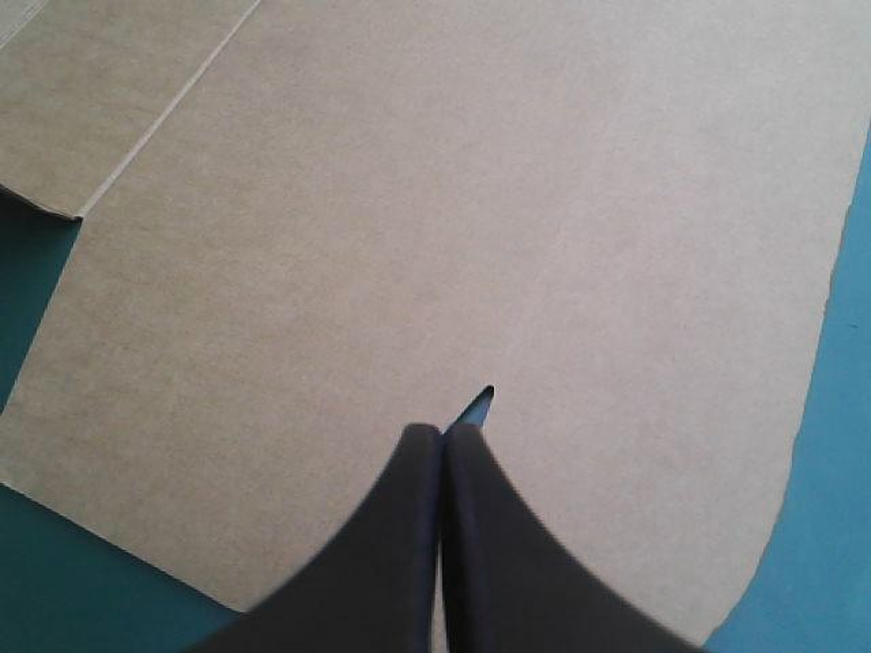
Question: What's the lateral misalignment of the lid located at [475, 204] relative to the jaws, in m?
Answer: right 0.015

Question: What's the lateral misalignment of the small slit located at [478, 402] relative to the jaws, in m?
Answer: right 0.014

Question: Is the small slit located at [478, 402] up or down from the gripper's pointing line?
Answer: down

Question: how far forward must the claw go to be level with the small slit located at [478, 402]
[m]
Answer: 0.103

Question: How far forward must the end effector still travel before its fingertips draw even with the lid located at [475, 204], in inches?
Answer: 6.4

